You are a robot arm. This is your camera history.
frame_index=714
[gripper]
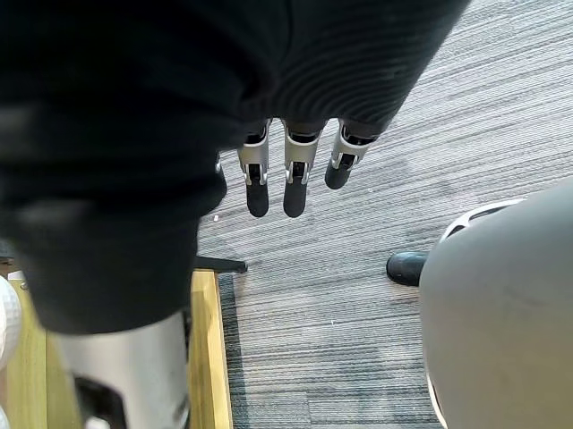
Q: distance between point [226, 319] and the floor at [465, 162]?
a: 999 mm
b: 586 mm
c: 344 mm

b

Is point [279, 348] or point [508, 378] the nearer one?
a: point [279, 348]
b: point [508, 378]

b

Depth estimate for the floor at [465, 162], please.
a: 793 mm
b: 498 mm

b

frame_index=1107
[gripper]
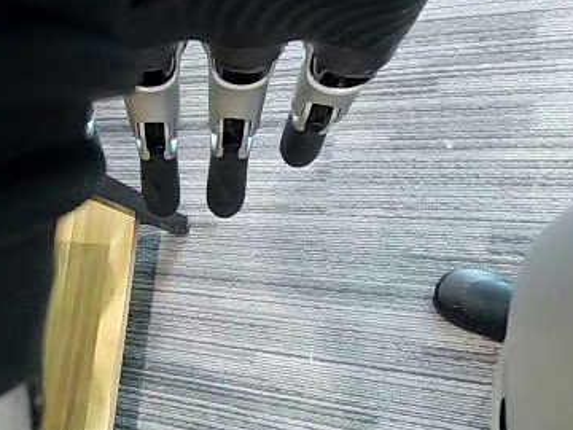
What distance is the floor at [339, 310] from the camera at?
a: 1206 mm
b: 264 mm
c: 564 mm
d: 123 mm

c

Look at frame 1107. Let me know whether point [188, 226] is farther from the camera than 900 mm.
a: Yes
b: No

b

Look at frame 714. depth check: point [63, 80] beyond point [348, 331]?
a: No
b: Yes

a

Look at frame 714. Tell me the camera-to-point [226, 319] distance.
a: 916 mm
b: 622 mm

b

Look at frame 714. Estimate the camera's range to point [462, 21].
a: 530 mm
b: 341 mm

a

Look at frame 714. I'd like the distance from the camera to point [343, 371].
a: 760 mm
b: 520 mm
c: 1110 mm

b

